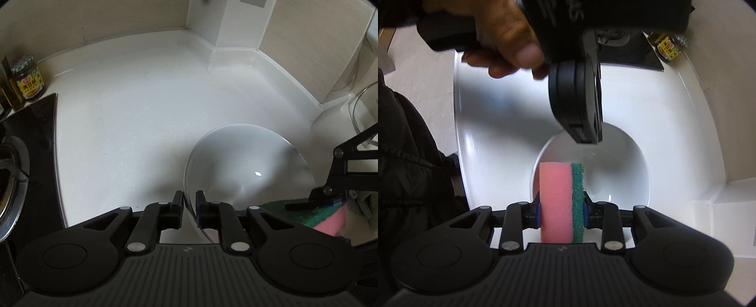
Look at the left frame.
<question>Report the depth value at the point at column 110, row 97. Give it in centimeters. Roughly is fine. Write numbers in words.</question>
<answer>Twenty-seven centimetres.</answer>
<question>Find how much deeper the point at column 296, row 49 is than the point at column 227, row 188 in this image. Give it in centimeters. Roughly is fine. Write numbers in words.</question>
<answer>Seven centimetres.</answer>
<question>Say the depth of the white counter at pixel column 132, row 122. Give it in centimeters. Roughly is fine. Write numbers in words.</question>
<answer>Twenty-five centimetres.</answer>
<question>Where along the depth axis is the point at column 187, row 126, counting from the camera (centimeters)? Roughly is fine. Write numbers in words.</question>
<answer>Twenty-six centimetres.</answer>
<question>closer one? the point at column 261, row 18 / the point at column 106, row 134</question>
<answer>The point at column 106, row 134.</answer>
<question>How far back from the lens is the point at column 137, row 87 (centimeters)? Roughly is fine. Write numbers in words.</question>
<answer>Twenty-nine centimetres.</answer>
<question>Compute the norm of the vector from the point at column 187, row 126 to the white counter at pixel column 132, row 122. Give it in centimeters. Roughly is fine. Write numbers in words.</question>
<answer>Eight centimetres.</answer>
